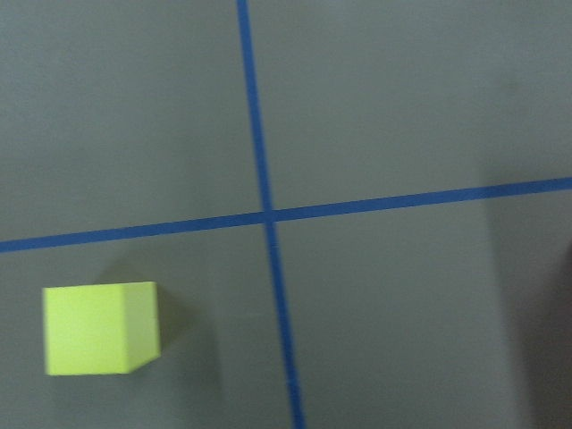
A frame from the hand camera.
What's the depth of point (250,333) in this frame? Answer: Its depth is about 33.7 cm.
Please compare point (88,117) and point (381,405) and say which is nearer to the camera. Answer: Point (381,405) is closer to the camera.
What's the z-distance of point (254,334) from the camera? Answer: The camera is 33.7 cm from point (254,334).
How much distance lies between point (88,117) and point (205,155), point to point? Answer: About 11.6 cm, straight-line.
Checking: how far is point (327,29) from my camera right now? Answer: Close to 34.8 cm.
